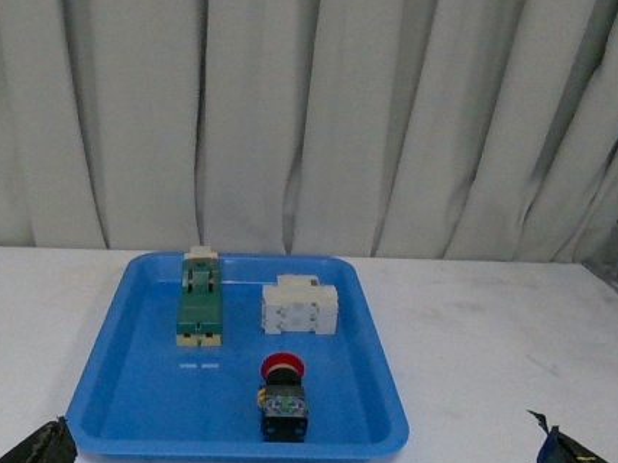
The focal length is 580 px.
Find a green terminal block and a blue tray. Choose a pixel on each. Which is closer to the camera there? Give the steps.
Green terminal block: at (199, 324), depth ≈ 55.7 cm
Blue tray: at (154, 398), depth ≈ 50.4 cm
Comparison: 50.4 < 55.7
Closer to the camera: blue tray
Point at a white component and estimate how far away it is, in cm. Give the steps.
Position in the image: (298, 304)
Edges: (262, 304), (337, 304)
Size in the image = 337 − 262 = 75 px
Physical size ≈ 7.6 cm
Distance = focal length × physical size ÷ size in the image = 580 × 7.6 ÷ 75 = 58.8 cm
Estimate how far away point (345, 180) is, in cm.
68.7
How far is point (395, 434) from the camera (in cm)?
43.4
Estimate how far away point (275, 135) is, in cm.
65.6
